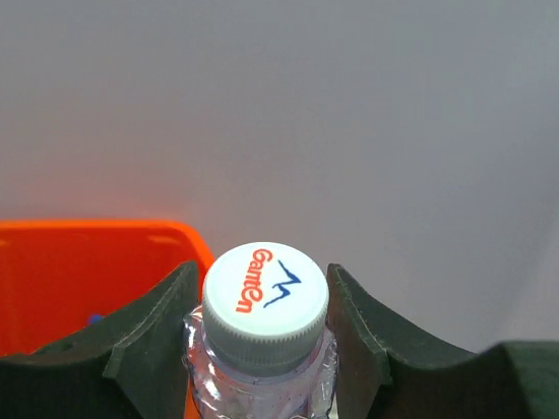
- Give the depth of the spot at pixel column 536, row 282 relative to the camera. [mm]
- 788 mm
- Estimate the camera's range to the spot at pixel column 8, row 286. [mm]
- 512 mm
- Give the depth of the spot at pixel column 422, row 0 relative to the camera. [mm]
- 548 mm
